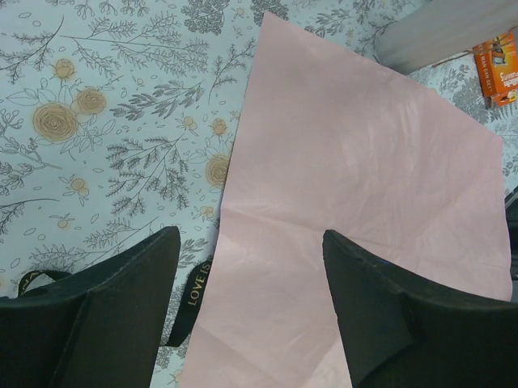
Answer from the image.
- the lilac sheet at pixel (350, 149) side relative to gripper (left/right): right
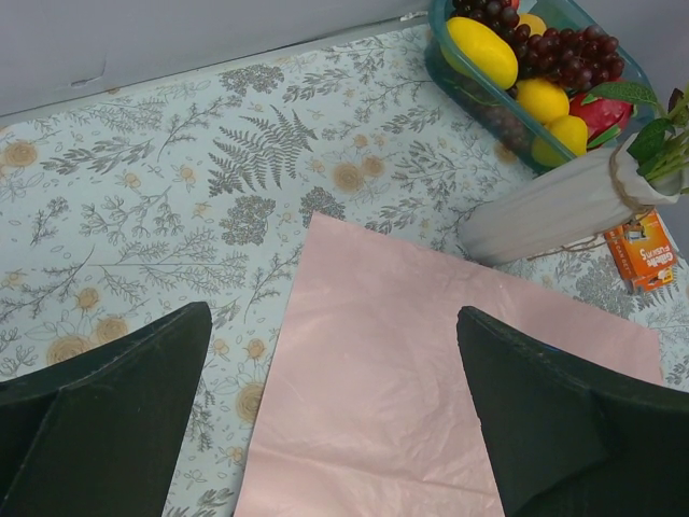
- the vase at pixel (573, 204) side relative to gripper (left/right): right
